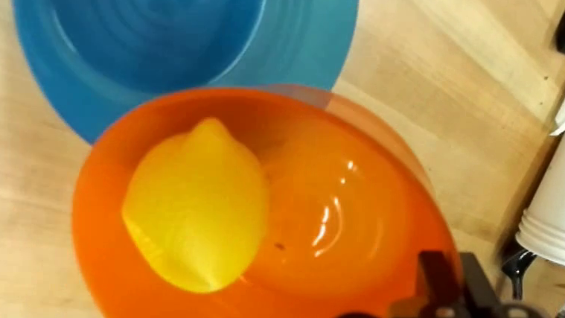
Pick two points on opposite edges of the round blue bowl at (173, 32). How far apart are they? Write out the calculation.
Real size ≈ 13.1 cm
Edge pixels: (24, 52), (348, 52)
Size in the image = 348 - 24 = 324 px
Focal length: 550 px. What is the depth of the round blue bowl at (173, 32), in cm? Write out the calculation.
Distance = focal length · real size / size in the image = 550 · 13.1 / 324 = 22.2 cm
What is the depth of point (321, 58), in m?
0.252
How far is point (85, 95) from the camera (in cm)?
20.7
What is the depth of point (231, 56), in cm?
23.3
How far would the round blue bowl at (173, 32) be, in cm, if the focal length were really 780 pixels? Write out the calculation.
Distance = focal length · real size / size in the image = 780 · 13.1 / 324 = 31.5 cm
